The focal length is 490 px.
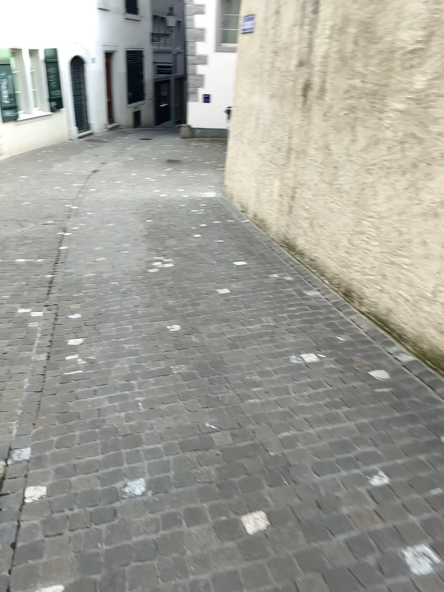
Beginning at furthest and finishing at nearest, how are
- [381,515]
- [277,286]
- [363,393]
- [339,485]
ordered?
[277,286], [363,393], [339,485], [381,515]

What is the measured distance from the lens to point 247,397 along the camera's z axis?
2.71 m

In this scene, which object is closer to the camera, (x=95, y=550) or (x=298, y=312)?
(x=95, y=550)

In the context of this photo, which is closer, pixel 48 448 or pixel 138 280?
pixel 48 448

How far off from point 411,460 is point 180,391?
4.12ft

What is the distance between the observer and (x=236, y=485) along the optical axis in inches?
81.1

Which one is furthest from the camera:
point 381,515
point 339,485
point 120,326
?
point 120,326

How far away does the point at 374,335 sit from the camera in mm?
3469

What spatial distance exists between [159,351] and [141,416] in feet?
2.52

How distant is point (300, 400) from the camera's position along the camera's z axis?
8.77ft

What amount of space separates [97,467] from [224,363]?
1136 mm

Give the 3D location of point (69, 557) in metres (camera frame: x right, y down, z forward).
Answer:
(-0.54, 0.95, 1.73)

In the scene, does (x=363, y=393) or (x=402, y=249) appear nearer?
(x=363, y=393)

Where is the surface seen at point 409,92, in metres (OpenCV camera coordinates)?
(1.19, -1.25, 3.10)

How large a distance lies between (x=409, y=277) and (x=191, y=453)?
1.80 m

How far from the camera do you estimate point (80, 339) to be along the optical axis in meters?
3.49

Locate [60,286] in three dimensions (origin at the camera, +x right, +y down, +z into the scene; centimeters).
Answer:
(-149, -3, 454)

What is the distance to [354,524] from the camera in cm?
184

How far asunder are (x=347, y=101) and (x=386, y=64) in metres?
0.64

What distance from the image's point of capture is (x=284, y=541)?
1.78 meters

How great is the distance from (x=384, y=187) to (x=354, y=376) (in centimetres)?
139

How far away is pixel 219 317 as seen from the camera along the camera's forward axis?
12.6 ft

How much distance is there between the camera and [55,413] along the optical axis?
261 cm
